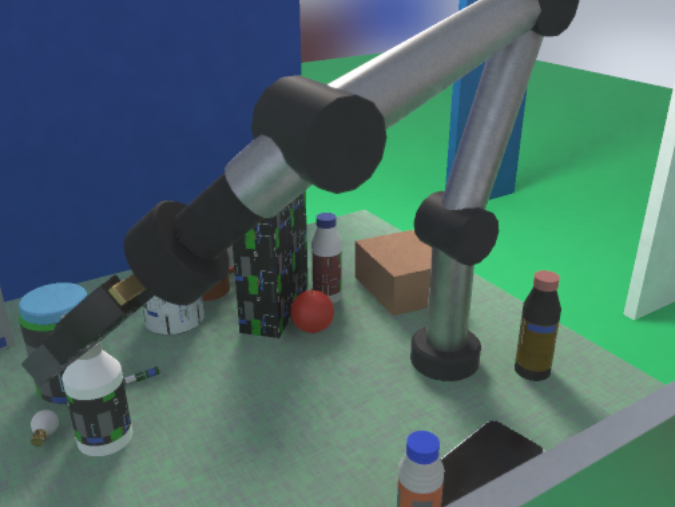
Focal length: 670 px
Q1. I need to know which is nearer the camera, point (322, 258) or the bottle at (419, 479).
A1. the bottle at (419, 479)

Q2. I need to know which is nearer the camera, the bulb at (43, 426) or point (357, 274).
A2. the bulb at (43, 426)

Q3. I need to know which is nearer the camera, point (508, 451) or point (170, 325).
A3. point (508, 451)

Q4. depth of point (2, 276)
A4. approximately 128.7 cm

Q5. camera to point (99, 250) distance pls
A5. approximately 137.4 cm

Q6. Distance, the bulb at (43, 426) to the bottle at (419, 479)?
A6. approximately 43.0 cm

